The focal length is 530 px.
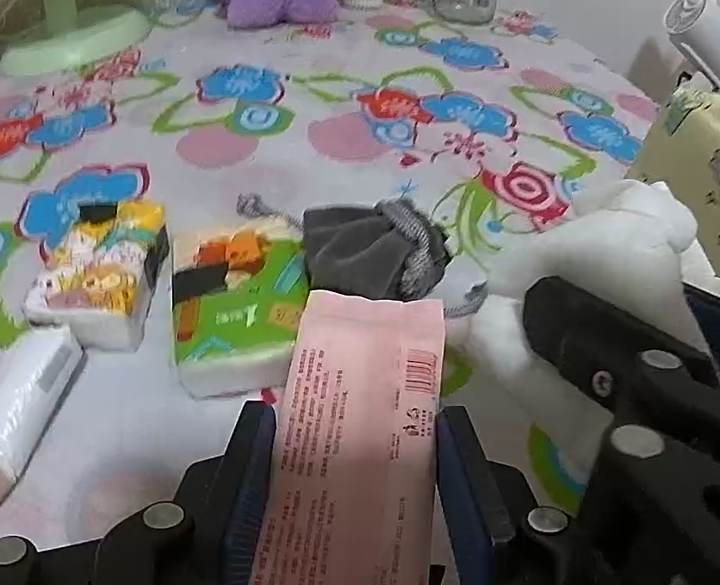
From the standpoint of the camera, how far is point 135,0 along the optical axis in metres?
0.55

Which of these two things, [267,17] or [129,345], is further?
[267,17]

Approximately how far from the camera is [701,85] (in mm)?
661

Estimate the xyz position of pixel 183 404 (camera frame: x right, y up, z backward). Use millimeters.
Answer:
(-67, -43, -192)

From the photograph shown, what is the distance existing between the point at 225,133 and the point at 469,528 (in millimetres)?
312

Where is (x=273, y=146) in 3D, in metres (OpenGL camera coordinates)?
(-0.054, 0.091, -0.322)

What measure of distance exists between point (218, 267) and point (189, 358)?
0.04m

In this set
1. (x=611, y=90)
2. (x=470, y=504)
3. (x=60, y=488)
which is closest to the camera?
(x=470, y=504)

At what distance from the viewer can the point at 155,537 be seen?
70mm

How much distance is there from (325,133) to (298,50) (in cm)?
16.6

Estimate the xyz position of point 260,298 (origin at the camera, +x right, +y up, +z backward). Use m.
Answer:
(-0.037, -0.002, -0.198)

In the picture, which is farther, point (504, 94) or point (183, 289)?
point (504, 94)

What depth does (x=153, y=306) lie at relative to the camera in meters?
0.23

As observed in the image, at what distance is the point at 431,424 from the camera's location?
0.12 m

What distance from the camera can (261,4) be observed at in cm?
47.8

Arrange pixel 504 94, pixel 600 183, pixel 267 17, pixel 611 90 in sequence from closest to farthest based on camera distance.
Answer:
1. pixel 600 183
2. pixel 504 94
3. pixel 611 90
4. pixel 267 17

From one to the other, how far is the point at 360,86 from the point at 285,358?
281mm

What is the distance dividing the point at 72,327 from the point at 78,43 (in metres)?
0.39

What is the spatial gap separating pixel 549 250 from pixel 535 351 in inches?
0.98

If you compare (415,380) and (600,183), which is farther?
(600,183)

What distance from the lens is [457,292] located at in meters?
0.24

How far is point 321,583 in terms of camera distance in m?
0.10

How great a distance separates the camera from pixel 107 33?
0.45 meters
